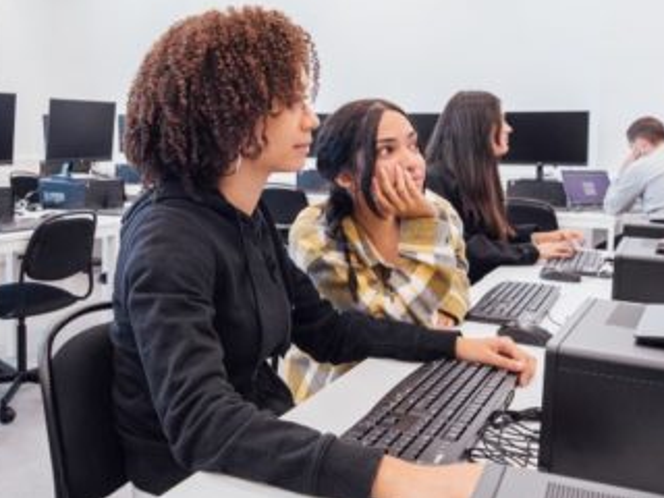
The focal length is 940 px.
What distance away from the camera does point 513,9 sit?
5652mm

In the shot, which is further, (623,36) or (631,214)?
(623,36)

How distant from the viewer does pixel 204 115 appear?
3.78ft

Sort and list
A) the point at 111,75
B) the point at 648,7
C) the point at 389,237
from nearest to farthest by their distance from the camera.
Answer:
1. the point at 389,237
2. the point at 648,7
3. the point at 111,75

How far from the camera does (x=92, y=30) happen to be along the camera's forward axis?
694 cm

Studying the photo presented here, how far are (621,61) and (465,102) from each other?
278 centimetres

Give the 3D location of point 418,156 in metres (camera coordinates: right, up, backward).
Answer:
(0.16, 0.17, -1.81)

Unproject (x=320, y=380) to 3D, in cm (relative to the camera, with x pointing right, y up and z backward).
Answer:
(-2, -22, -160)

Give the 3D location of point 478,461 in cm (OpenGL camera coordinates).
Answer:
(16, -23, -104)

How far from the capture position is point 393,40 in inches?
237

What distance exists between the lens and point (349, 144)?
1.77 m

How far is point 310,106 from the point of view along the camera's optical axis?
1.28 meters

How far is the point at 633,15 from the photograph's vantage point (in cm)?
533

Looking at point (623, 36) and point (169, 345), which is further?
point (623, 36)

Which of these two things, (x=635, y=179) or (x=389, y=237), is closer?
(x=389, y=237)

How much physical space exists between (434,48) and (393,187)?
438 cm

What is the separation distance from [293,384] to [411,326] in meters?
0.26

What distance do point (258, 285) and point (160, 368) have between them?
0.90 ft

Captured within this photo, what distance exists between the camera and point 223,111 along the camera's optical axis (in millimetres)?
1152

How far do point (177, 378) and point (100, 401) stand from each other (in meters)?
0.26

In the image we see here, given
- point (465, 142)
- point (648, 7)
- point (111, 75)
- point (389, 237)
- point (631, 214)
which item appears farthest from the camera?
point (111, 75)

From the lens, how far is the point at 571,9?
5.50 m

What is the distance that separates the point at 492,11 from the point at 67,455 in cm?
505
